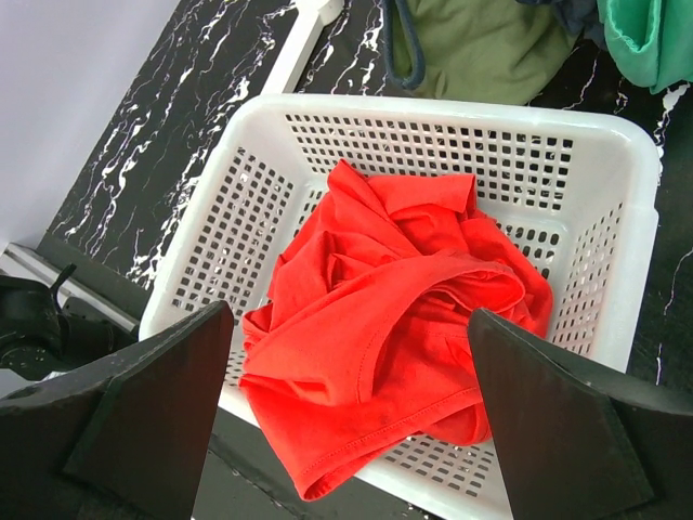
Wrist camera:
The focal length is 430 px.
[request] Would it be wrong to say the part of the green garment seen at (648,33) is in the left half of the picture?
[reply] Yes
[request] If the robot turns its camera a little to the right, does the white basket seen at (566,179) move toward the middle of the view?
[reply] Yes
